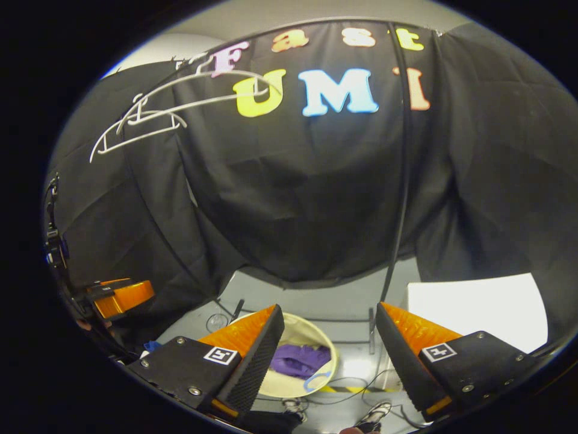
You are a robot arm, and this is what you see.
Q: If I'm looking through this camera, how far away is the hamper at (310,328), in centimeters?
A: 56.3 cm
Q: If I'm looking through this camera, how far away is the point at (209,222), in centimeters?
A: 117.7 cm
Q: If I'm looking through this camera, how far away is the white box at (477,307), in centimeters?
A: 26.4 cm
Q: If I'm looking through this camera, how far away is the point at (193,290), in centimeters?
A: 114.2 cm
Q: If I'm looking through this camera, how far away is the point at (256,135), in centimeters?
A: 88.7 cm
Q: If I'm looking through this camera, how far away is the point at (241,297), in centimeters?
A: 122.2 cm
